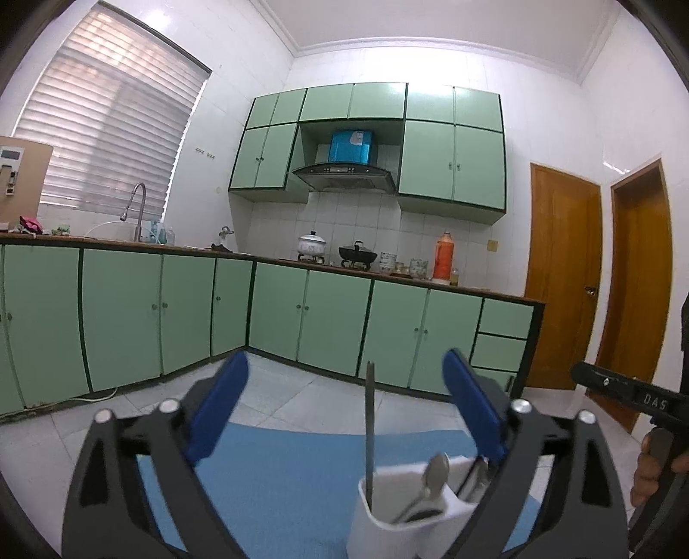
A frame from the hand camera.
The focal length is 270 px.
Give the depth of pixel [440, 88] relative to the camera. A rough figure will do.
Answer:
Approximately 166 cm.
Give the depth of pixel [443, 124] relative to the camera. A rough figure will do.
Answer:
Approximately 167 cm.
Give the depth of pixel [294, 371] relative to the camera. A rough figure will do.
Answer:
Approximately 187 cm.
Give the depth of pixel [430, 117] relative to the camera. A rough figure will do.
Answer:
Approximately 170 cm.
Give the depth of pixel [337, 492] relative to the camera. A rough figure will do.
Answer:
Approximately 29 cm.
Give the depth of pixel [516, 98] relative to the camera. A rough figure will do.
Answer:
Approximately 185 cm.
